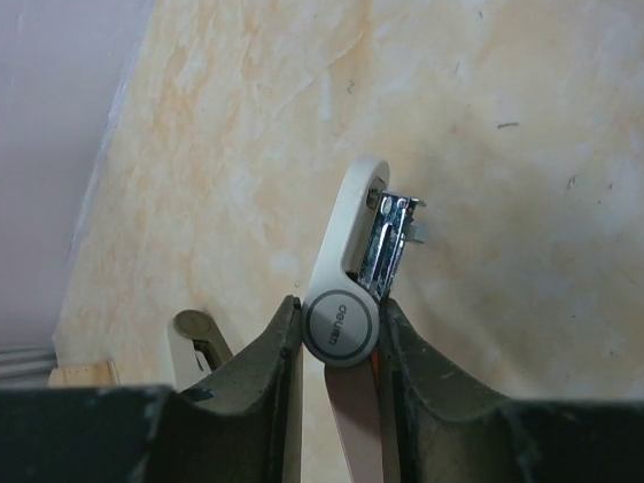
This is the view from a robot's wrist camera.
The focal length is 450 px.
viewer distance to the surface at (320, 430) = 8.6 in
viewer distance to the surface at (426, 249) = 6.9 in
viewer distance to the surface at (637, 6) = 4.9 in
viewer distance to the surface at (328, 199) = 8.6 in
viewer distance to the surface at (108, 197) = 18.3 in
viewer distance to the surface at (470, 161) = 6.4 in
